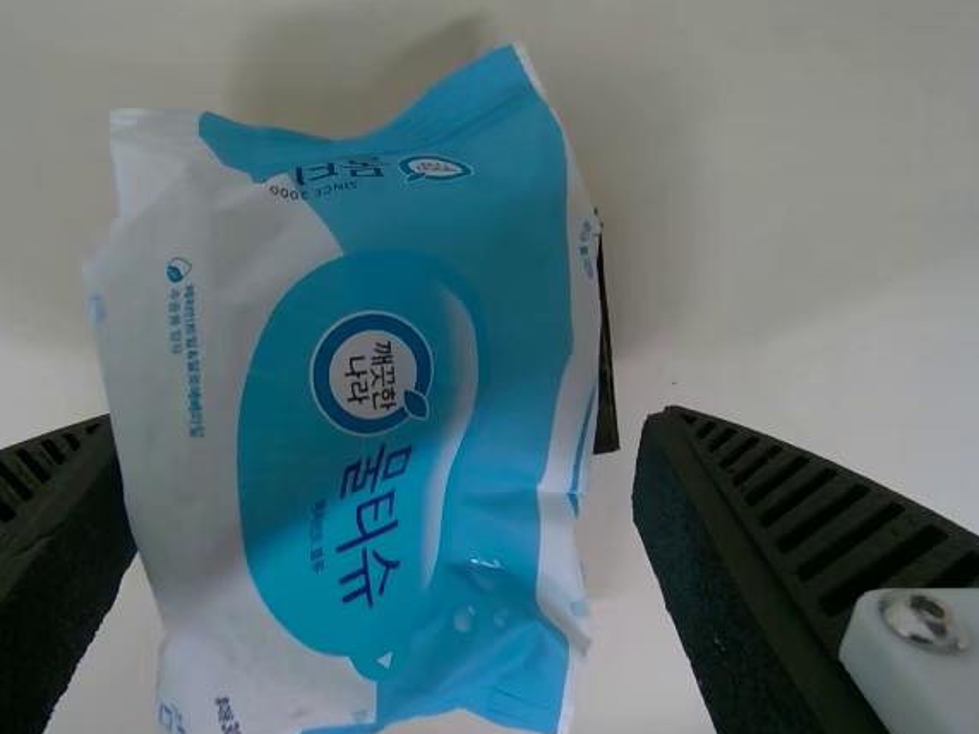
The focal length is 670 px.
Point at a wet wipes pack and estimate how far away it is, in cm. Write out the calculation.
Location: (348, 326)
Endpoints: (118, 455), (596, 381)
Size in pixels = sqrt((596 - 118)^2 + (455 - 381)^2) = 484 px
True size ≈ 7.7 cm
Depth = focal length * true size / size in pixels = 670 * 7.7 / 484 = 10.7 cm
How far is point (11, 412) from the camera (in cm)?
17.3
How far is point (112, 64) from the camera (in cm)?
15.0
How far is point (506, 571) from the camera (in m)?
0.119
